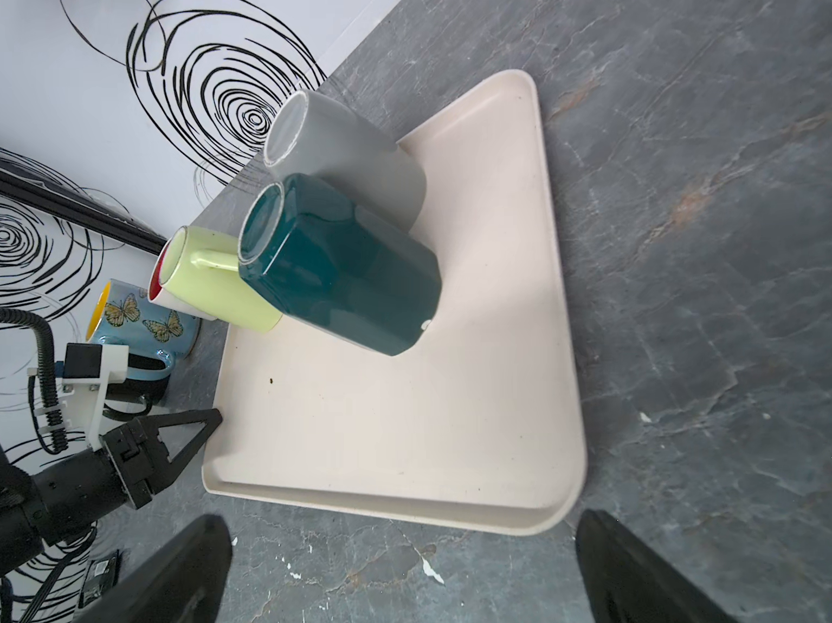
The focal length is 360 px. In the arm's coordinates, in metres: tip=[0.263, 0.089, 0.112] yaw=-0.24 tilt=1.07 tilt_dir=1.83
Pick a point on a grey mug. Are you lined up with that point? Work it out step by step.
Grey mug: pixel (343, 151)
Going straight down, the gripper lands at: (547, 517)
Error right in the image: about -0.079 m
Error up in the image: about 0.206 m
Image right, in the arm's axes = (cos(yaw), sin(yaw)) = (cos(-0.24), sin(-0.24)) = (0.971, -0.238)
Image up, in the arm's axes = (-sin(yaw), cos(yaw)) = (0.238, 0.971)
Move = error right * image right + error up * image up = -0.079 * (0.971, -0.238) + 0.206 * (0.238, 0.971) = (-0.028, 0.219) m
Goal = tip + move = (0.263, 0.089) + (-0.028, 0.219) = (0.235, 0.308) m
Length of the move = sqrt((-0.028)^2 + 0.219^2) = 0.221 m
Lined up (within 0.02 m)? 0.221 >= 0.02, so no
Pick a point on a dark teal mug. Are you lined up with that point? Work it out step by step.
Dark teal mug: pixel (343, 270)
Going straight down, the gripper lands at: (547, 517)
Error right in the image: about -0.069 m
Error up in the image: about 0.115 m
Image right, in the arm's axes = (cos(yaw), sin(yaw)) = (cos(-0.24), sin(-0.24)) = (0.971, -0.238)
Image up, in the arm's axes = (-sin(yaw), cos(yaw)) = (0.238, 0.971)
Move = error right * image right + error up * image up = -0.069 * (0.971, -0.238) + 0.115 * (0.238, 0.971) = (-0.040, 0.128) m
Goal = tip + move = (0.263, 0.089) + (-0.040, 0.128) = (0.223, 0.217) m
Length of the move = sqrt((-0.040)^2 + 0.128^2) = 0.134 m
Lined up (within 0.02 m)? 0.134 >= 0.02, so no
